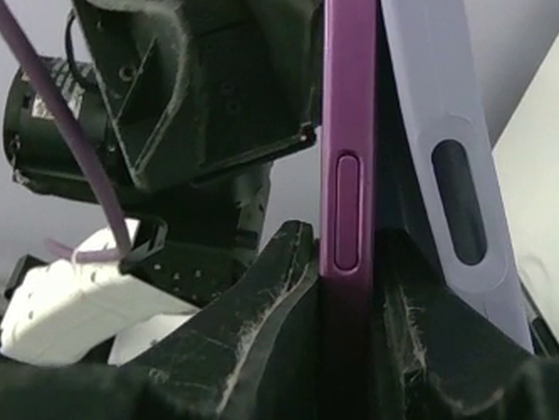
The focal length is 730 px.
real distance pixel (x=548, y=54) to pixel (x=333, y=128) (cm)	69.9
dist pixel (x=368, y=247) to pixel (x=220, y=360) (cm)	4.0
pixel (x=459, y=231) distance from viewpoint (cm)	11.4
distance camera to pixel (x=333, y=128) (cm)	11.1
camera depth of pixel (x=368, y=247) (cm)	11.4
distance camera to pixel (x=548, y=54) (cm)	73.6
pixel (x=24, y=17) depth (cm)	69.3
